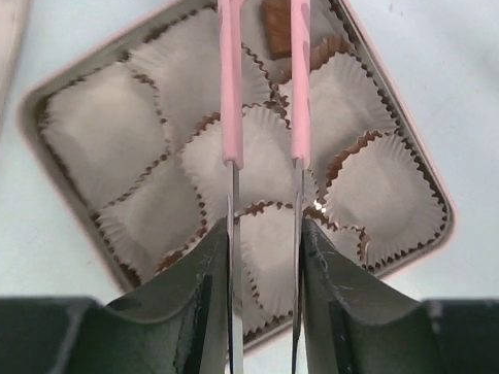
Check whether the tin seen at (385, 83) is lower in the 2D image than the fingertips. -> no
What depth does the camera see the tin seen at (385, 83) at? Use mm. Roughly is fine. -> 219 mm
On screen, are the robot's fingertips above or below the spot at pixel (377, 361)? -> above
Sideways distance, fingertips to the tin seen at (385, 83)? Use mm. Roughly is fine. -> 64 mm to the right
